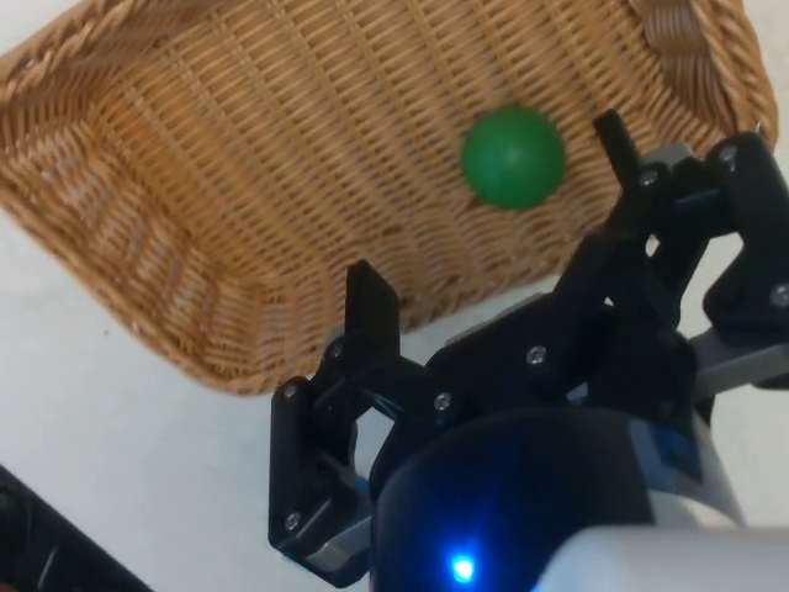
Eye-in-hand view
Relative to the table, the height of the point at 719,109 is 1.8 inches.
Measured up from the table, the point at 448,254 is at 1.3 inches.
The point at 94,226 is 1.6 inches above the table.
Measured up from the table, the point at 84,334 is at 0.0 inches.
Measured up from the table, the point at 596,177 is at 1.0 inches.
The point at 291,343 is 1.6 inches above the table.
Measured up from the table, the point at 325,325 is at 1.6 inches.
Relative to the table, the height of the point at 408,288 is 1.7 inches.
